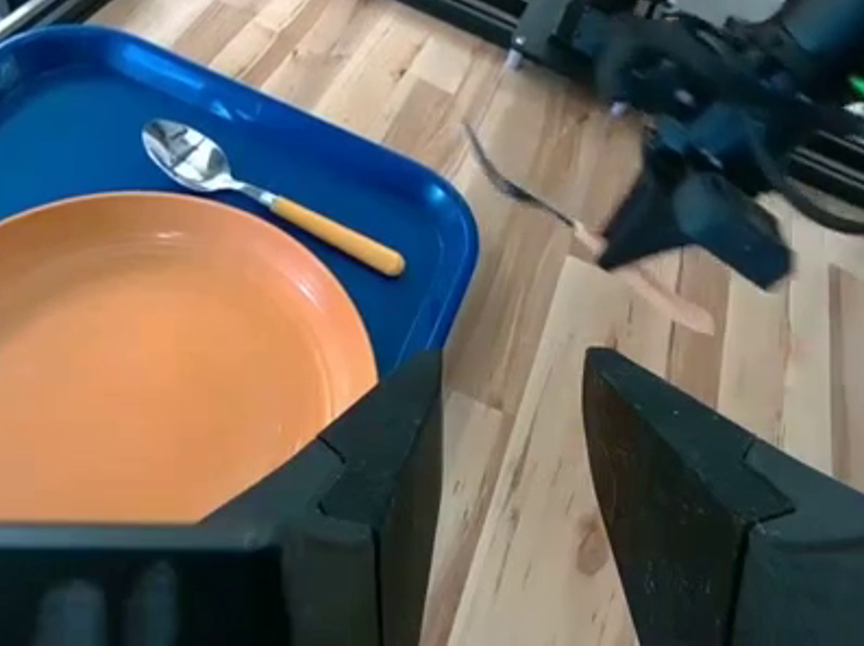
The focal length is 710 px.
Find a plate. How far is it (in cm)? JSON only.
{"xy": [112, 359], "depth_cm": 38.9}
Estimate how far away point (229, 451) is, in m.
0.38
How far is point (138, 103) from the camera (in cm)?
50.7
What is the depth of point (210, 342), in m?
0.41
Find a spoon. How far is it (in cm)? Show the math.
Location: (183, 153)
Edge pixels: (145, 130), (358, 260)
Apparent span = sqrt((358 - 145)^2 + (260 - 130)^2) = 250 px
Physical span ≈ 17.4 cm
Distance from the camera = focal length * physical span / apparent span = 710 * 17.4 / 250 = 49.4 cm
